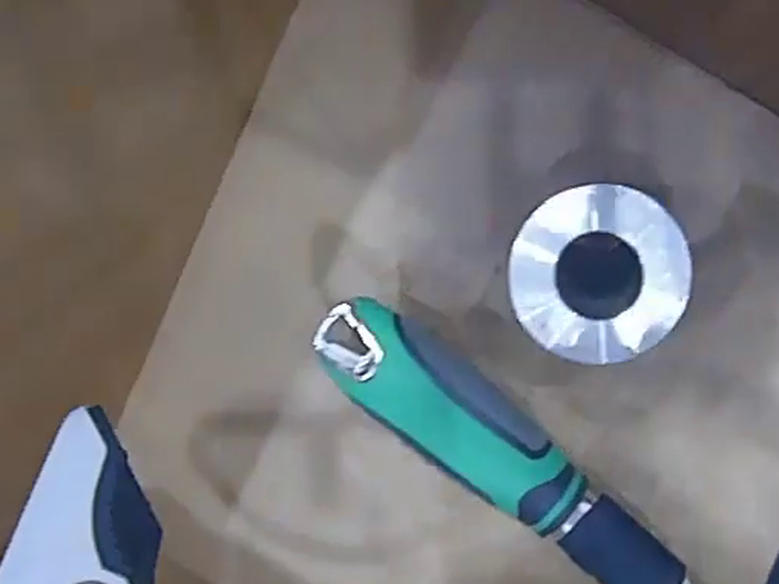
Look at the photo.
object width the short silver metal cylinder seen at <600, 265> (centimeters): 4
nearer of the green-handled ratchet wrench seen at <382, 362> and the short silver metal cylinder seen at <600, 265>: short silver metal cylinder
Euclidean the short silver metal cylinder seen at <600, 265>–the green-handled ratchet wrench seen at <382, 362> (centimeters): 7
